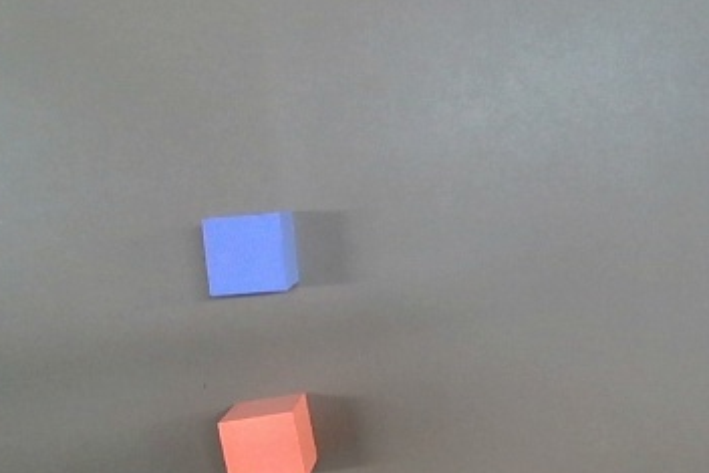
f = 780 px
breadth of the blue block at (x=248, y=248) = 67 millimetres
